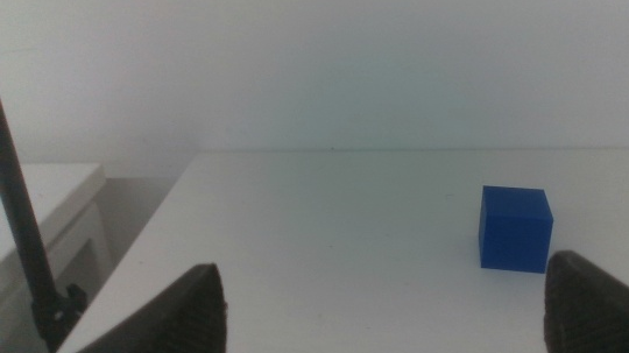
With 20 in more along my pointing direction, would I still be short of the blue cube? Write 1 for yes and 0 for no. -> 0
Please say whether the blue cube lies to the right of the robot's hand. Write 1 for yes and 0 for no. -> 1
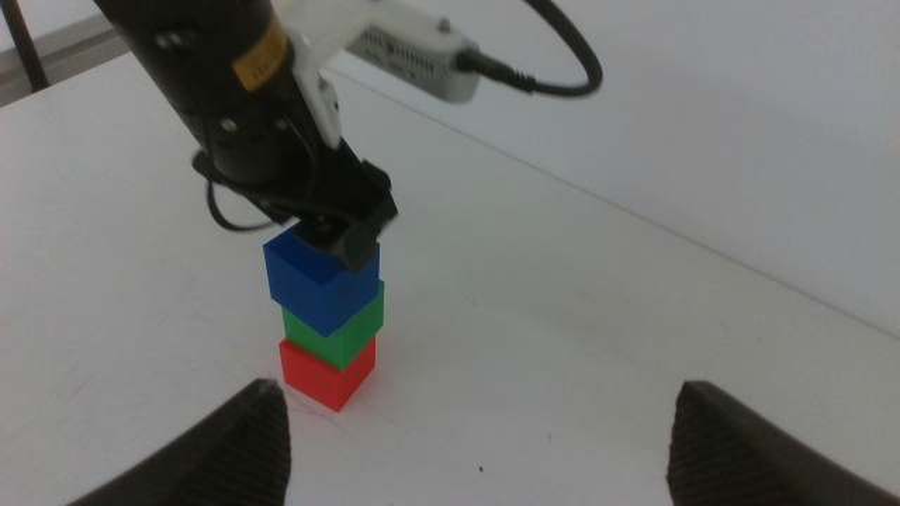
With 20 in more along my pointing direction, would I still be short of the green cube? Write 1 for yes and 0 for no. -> 0
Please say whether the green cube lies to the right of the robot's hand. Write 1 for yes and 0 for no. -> 0
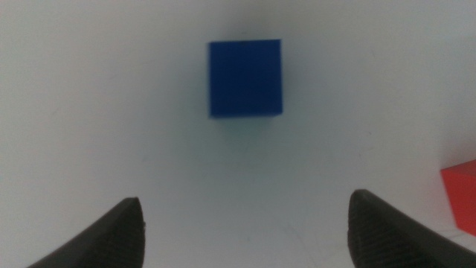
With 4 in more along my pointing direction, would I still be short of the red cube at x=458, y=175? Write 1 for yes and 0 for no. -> 1
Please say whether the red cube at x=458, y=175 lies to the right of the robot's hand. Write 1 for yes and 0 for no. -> 1
